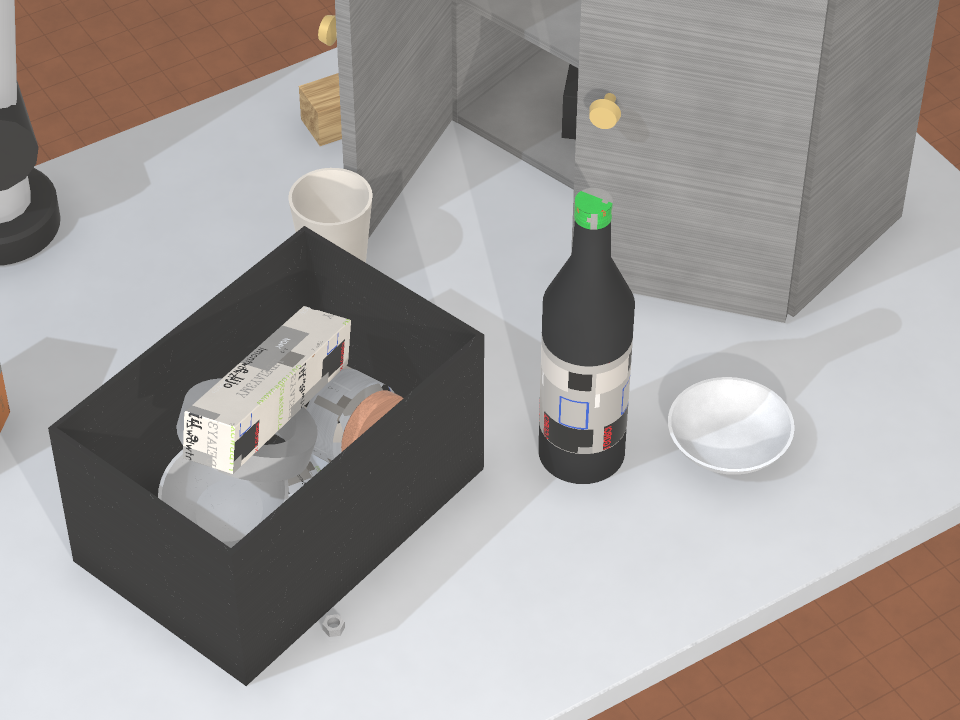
How far away from the viewer does the box at (266,390) sit?
=> In this image, the depth of the box at (266,390) is roughly 1.96 meters.
Tell me the distance from the viewpoint to the point at (344,159).
=> The point at (344,159) sits 2.27 meters from the camera.
What's the as-the-crow-flies distance from the point at (376,257) to the bowl at (731,425)?
=> The vector from the point at (376,257) to the bowl at (731,425) has a length of 0.38 meters.
The bowl at (731,425) is how far from the camera?
=> The bowl at (731,425) lies at roughly 2.20 meters from the camera.
Is the bottle at (586,353) less than 4.5 meters from the camera? Answer yes or no.
=> Yes
Is the point at (774,288) nearer to the camera than the point at (315,45), or the other way round?
=> Between the point at (315,45) and the point at (774,288), the lens is nearest to the point at (774,288).
